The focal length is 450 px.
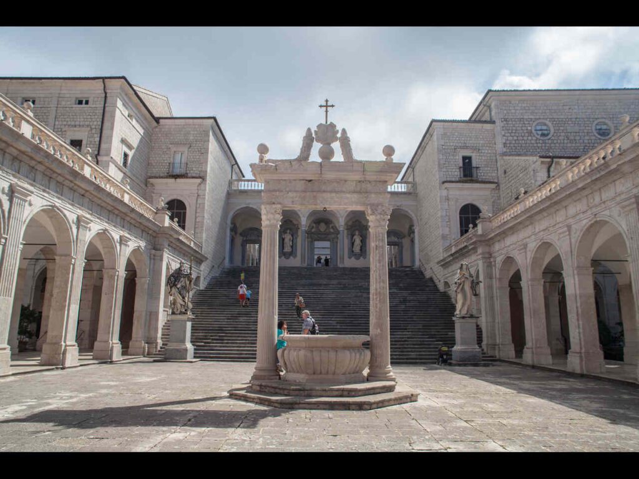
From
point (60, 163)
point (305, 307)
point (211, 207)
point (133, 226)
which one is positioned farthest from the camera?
point (211, 207)

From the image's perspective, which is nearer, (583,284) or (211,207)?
(583,284)

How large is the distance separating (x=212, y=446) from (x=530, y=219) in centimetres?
1548

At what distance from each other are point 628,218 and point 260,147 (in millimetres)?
9553

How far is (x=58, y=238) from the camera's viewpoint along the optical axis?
46.6 feet

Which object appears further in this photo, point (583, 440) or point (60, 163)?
point (60, 163)

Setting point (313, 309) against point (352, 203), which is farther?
point (313, 309)

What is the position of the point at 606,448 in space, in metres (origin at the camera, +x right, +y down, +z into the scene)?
(3.30, 2.41, 5.14)

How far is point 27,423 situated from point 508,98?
1241 inches

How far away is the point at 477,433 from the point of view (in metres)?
5.86

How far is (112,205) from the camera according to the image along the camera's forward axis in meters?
16.5

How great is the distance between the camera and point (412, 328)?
21984mm

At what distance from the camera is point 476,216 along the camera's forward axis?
96.9 feet

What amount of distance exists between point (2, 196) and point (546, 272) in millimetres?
22672

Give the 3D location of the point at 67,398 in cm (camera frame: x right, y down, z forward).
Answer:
(-466, 295, 826)

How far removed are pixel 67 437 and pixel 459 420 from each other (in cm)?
527

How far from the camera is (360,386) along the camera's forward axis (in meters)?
8.41

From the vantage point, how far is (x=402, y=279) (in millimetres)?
30375

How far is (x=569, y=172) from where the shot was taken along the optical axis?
47.4ft

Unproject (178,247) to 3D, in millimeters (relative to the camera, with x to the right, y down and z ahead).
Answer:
(-7500, 416, 23797)

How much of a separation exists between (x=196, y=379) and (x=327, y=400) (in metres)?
5.30

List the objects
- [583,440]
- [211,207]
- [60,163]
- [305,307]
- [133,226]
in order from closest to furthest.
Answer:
[583,440]
[60,163]
[133,226]
[305,307]
[211,207]

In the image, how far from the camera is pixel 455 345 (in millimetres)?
19359
